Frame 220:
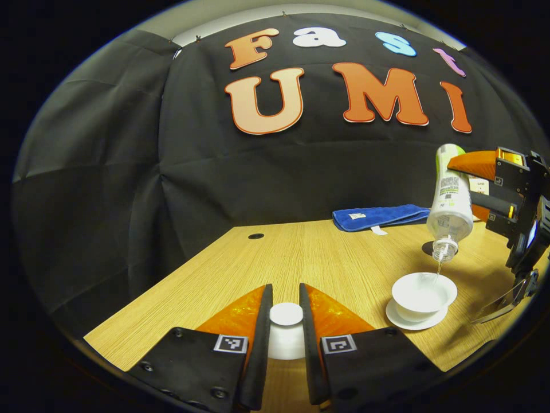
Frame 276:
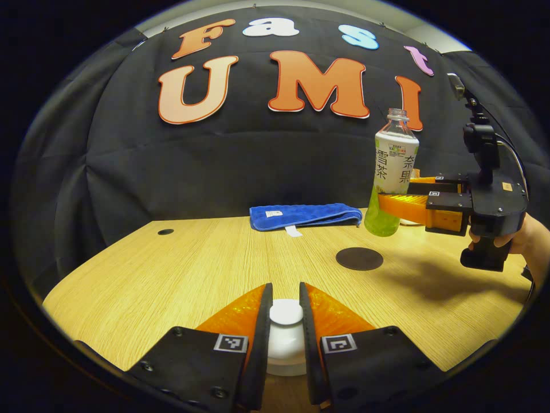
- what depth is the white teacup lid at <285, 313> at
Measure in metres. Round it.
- roughly 0.10 metres
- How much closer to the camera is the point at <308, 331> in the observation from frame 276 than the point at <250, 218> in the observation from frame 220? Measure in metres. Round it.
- 0.66 metres
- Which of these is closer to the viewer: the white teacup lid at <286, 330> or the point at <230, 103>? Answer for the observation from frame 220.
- the white teacup lid at <286, 330>
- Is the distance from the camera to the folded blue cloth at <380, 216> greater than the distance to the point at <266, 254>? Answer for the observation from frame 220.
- yes
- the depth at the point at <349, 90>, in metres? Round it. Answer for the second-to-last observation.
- roughly 0.51 metres
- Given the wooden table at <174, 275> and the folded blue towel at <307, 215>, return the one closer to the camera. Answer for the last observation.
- the wooden table
